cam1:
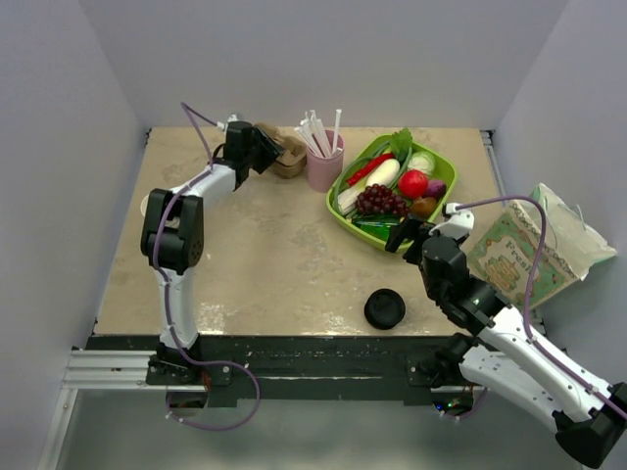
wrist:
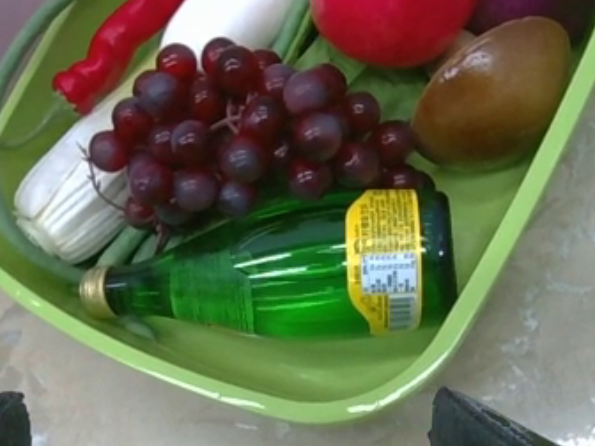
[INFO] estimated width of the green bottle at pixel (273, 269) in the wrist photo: 0.061 meters
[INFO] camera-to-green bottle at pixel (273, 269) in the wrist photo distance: 0.318 meters
